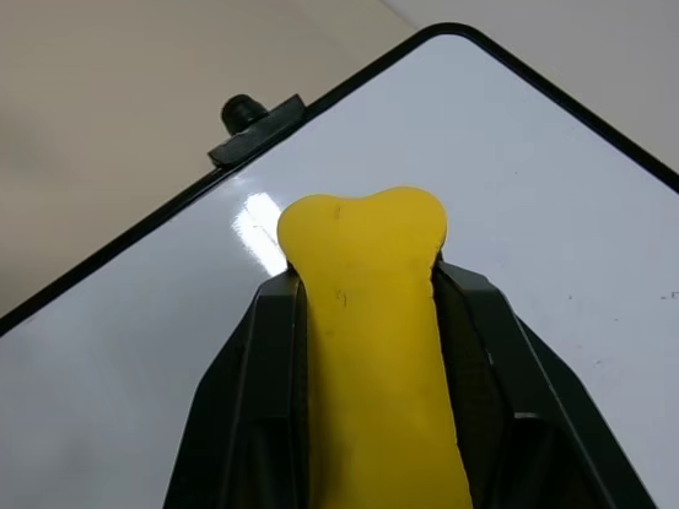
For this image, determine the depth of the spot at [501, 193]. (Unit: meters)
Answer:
0.125 m
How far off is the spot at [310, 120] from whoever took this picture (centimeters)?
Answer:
13.6 cm
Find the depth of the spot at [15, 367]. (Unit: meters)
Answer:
0.110 m
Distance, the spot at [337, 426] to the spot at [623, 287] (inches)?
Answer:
3.0 in
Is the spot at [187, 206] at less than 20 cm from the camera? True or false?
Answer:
true
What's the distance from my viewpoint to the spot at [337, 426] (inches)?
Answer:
3.2 in
